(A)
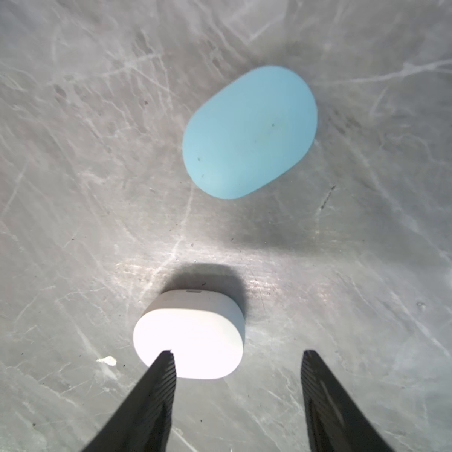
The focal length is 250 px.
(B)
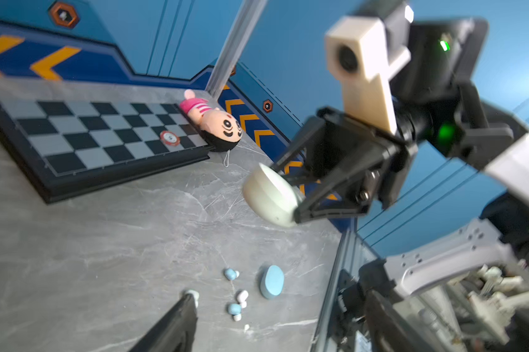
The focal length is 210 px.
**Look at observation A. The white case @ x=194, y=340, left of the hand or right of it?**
Left.

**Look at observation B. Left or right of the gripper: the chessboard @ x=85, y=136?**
Left.

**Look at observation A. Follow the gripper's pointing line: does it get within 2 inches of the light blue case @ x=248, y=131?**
No.

